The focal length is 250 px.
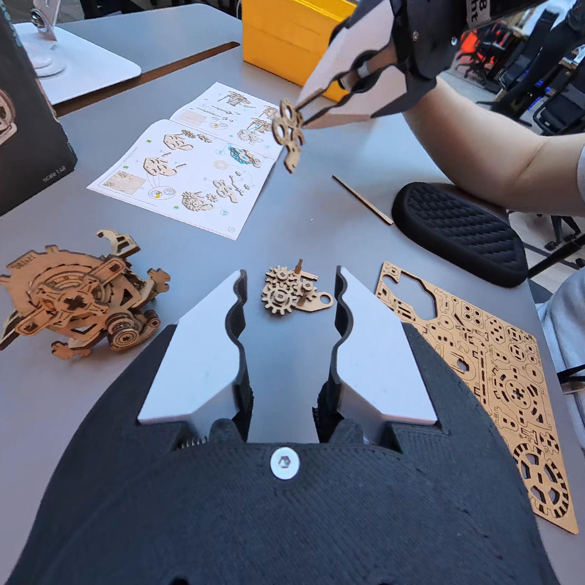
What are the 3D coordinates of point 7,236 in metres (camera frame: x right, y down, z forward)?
(-0.211, -0.041, 0.181)

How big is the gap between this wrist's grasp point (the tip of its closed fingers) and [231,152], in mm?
223

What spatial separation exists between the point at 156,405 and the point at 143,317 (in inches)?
4.43

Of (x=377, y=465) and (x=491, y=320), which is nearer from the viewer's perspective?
(x=377, y=465)

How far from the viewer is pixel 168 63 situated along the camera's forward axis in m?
0.39

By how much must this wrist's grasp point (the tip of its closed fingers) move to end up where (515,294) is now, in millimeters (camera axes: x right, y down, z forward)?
(272, 16, 147)

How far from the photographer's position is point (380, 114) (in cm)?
22.7

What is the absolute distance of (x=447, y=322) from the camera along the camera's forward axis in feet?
0.80

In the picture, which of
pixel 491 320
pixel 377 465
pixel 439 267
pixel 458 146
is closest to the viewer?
pixel 377 465

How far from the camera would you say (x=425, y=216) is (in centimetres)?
30.8

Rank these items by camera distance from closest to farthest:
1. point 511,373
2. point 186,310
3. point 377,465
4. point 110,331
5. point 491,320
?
point 377,465, point 110,331, point 186,310, point 511,373, point 491,320

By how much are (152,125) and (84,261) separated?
24.4 centimetres

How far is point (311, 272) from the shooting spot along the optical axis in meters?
0.24

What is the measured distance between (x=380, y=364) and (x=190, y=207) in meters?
0.23

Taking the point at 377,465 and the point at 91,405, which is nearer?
the point at 377,465

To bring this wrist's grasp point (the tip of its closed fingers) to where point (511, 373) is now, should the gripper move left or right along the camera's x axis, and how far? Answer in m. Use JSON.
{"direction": "right", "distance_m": 0.205}

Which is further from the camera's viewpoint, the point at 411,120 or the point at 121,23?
the point at 121,23

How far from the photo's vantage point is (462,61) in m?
4.43

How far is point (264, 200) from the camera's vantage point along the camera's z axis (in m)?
0.28

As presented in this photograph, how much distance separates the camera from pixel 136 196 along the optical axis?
23.3 cm

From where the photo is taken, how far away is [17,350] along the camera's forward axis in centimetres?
14.7

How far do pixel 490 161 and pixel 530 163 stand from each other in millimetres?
52

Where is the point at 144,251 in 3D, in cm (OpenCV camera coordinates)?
(-12.2, -3.4, 20.3)

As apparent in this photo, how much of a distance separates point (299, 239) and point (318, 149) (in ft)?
0.64

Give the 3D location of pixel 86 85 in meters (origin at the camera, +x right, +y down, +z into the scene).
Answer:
(-0.249, -0.251, 0.298)

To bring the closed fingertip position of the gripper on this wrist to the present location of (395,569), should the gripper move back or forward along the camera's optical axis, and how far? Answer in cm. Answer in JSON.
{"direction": "back", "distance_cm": 11.5}

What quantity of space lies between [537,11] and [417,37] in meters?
6.19
